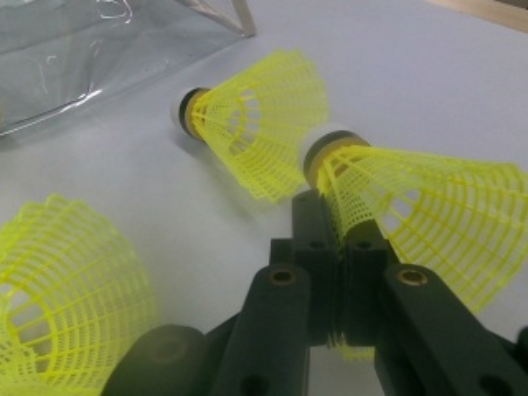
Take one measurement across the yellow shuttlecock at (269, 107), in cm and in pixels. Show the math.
Physical span ≈ 6.1 cm
Opposite edges: (222, 160), (311, 63)
Apparent span = √((311 - 222)² + (160 - 63)²) = 132 px
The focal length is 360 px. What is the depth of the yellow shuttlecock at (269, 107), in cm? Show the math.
Distance = focal length · physical span / apparent span = 360 · 6.1 / 132 = 16.6 cm
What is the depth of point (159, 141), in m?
0.20
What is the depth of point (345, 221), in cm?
9.2
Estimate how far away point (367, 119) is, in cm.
21.0
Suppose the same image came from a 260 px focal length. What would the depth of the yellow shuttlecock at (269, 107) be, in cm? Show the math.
Distance = focal length · physical span / apparent span = 260 · 6.1 / 132 = 12.0 cm
